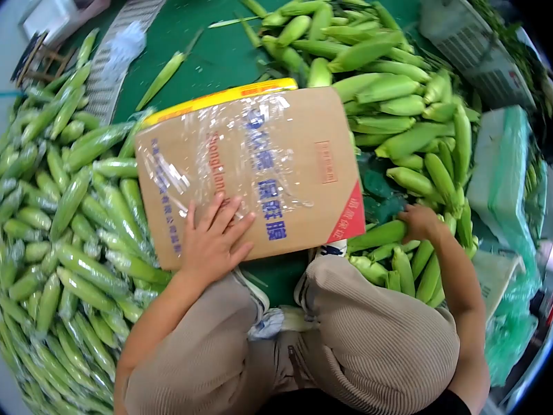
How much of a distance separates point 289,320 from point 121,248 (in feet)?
1.61

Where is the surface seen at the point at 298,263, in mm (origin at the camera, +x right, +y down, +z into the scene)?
(68, 169, 621)

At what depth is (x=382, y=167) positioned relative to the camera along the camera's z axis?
591 millimetres

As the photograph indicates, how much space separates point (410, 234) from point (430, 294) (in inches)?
8.88

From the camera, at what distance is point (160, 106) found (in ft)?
1.73

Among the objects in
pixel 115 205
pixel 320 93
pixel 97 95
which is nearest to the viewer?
pixel 320 93

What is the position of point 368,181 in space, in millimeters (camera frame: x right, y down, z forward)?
(271, -77, 582)

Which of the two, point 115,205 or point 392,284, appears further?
point 392,284

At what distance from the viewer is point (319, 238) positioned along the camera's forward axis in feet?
1.29

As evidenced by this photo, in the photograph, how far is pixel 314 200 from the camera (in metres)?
0.38

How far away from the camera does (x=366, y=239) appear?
0.59m

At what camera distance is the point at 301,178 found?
0.38 meters

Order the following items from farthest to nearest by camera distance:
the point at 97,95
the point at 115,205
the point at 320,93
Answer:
1. the point at 97,95
2. the point at 115,205
3. the point at 320,93

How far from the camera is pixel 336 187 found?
0.38 meters

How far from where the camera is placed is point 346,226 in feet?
1.30

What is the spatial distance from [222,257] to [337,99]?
365 mm

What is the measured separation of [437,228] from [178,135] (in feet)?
2.00

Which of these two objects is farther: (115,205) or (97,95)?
(97,95)

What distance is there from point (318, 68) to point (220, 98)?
0.876ft

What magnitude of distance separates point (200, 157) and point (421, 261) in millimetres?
674

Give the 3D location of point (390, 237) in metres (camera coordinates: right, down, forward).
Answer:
(0.349, 0.090, 0.575)

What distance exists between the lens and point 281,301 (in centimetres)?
70.5

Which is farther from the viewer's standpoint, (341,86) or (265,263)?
(265,263)
